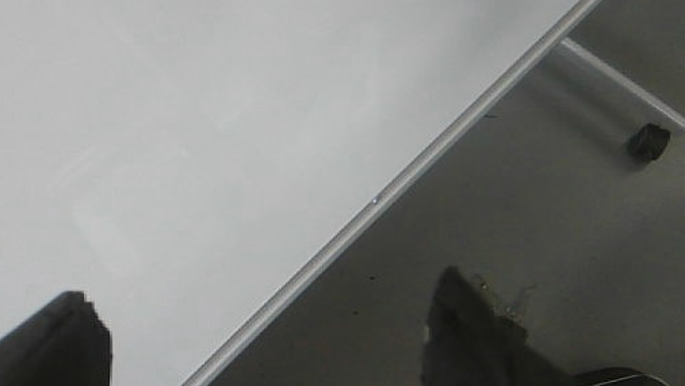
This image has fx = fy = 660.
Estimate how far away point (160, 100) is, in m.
0.369
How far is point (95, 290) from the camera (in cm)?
39.2
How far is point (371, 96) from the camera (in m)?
0.450
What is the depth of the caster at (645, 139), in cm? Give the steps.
Actual size ≈ 5.8 cm
Edge pixels: (637, 131), (661, 155)
Size in the image = √((661 − 637)² + (155 − 131)²) = 34 px
Depth = focal length × actual size ÷ size in the image = 660 × 5.8 ÷ 34 = 112.6 cm
